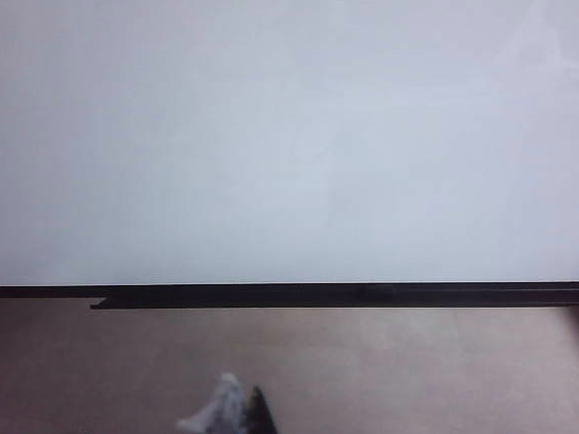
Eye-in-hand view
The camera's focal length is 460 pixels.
Question: Let me know the depth of the point at (436, 89).
Answer: 423 millimeters

Question: The point at (68, 46) and the point at (528, 277): distance?
Answer: 524 millimeters

Question: Depth estimate for the point at (323, 176), please.
Answer: 467 millimeters

Question: Is the point at (158, 423) nearer the camera than the point at (205, 170) is?
Answer: no

Question: Camera distance of the point at (528, 277)?
Answer: 511 millimeters

Question: How far is the point at (436, 89) to the point at (323, 176)?
Answer: 133 millimeters

Question: Tell me the distance between the point at (158, 423) and the point at (10, 123).
Answer: 495 millimeters

